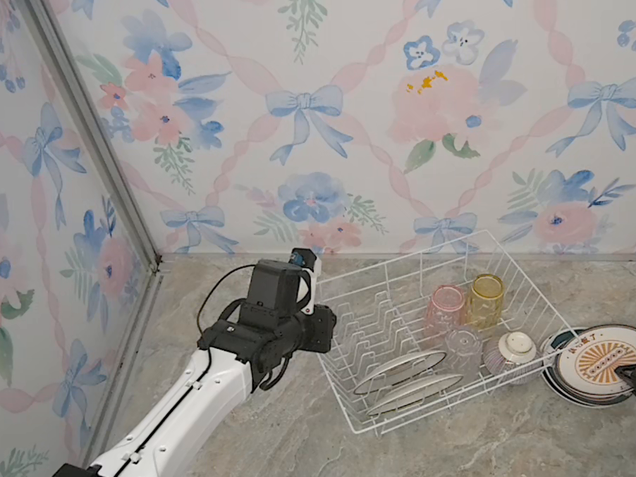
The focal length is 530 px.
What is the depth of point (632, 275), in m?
1.196
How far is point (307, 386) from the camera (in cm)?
101.4
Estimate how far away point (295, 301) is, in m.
0.674
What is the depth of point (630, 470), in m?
0.911
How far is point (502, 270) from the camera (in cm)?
109.2
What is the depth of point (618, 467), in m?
0.916
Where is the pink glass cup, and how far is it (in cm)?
(447, 310), 98.8 cm
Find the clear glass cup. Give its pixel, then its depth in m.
(458, 354), 0.932 m
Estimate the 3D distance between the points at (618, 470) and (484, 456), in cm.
22.9
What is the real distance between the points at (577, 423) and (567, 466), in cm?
9.1
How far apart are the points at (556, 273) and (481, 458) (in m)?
0.499
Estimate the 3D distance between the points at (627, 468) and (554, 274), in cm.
46.2
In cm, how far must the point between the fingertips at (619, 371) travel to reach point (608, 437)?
12.2
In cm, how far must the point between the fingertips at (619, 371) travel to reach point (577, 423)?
12.2
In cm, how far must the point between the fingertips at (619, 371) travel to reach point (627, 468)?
16.8
